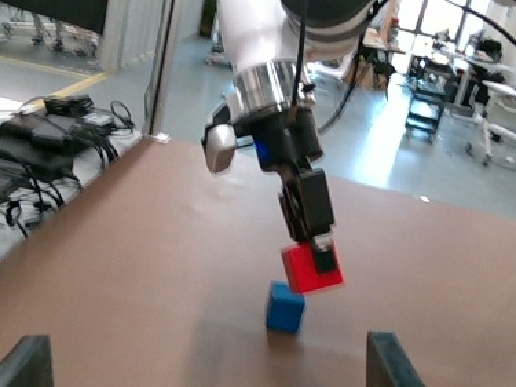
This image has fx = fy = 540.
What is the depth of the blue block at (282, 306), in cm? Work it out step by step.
Physical size ≈ 5.4 cm
Opposite edges: (267, 303), (303, 312)
Size in the image = √((303 - 267)² + (312 - 303)²) = 37 px
Distance from the camera = focal length × physical size / size in the image = 540 × 5.4 / 37 = 78.8 cm
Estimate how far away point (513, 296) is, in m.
1.048
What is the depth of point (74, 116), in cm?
134.6
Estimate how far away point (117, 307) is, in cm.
75.2
